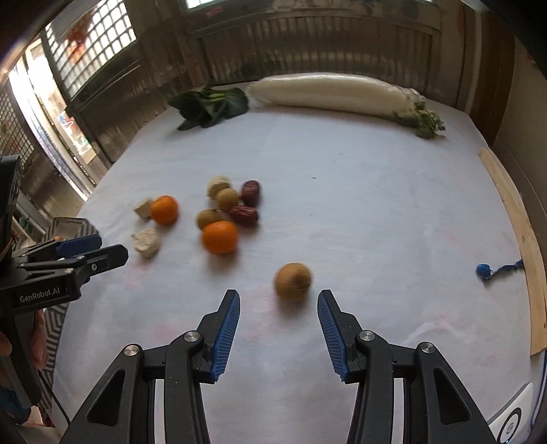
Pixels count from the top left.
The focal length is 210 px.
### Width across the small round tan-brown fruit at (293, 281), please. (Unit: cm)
It measures about 2.5cm.

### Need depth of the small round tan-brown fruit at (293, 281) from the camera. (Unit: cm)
Its depth is about 13.7cm.

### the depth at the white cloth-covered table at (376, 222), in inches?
About 6.9in from the camera.

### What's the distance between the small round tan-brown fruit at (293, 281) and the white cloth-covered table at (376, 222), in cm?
roughly 9.9cm

